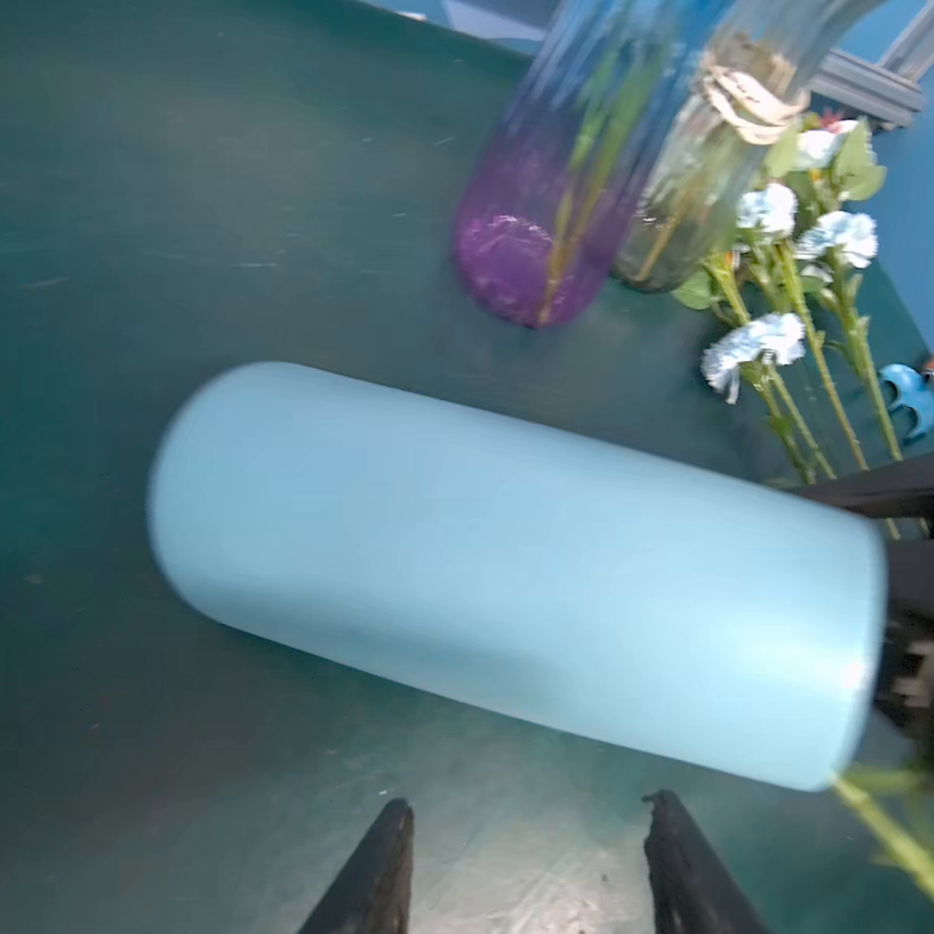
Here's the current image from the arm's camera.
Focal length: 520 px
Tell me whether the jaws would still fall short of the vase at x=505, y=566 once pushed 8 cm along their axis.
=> nope
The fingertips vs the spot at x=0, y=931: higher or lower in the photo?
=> higher
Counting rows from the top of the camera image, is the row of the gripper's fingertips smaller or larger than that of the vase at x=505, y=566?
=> larger
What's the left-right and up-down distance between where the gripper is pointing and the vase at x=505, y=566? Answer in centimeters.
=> left by 0.7 cm, up by 1.4 cm
